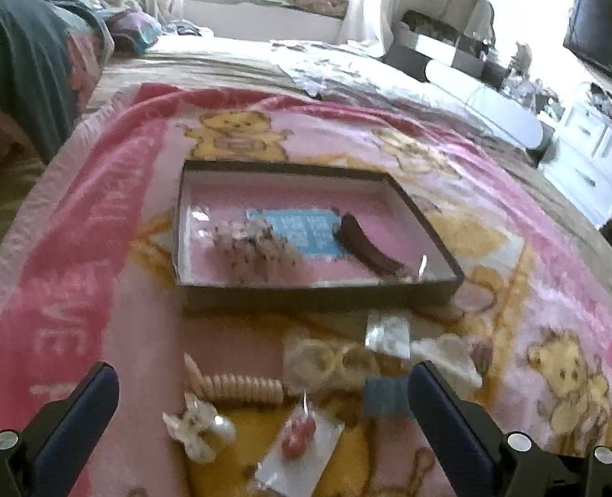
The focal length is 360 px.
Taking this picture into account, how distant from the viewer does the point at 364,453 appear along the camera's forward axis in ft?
0.75

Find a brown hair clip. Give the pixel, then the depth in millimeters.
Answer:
(368, 248), 411 millimeters

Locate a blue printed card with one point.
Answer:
[307, 230]

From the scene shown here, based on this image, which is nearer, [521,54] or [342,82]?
[342,82]

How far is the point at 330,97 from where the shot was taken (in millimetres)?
866

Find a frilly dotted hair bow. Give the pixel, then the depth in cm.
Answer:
(255, 248), 34.2 cm

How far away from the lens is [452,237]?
50.7cm

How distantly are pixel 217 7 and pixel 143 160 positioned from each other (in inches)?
99.68

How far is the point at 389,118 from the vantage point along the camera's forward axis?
0.84 meters

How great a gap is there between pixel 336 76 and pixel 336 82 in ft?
0.60

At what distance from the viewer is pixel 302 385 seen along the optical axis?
0.26 m

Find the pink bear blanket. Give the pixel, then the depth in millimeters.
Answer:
(100, 306), 278 millimeters

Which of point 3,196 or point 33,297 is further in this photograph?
point 3,196

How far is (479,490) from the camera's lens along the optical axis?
6.4cm

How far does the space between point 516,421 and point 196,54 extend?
1.36 meters

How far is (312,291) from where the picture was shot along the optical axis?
1.017ft

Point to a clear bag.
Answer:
(331,361)

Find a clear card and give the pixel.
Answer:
[299,453]

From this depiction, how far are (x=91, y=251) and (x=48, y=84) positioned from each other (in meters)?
0.26

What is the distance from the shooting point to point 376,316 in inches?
12.90

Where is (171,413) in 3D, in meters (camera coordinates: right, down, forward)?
(-0.094, 0.118, 0.222)

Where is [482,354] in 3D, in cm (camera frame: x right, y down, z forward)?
(17.0, 9.6, 29.8)
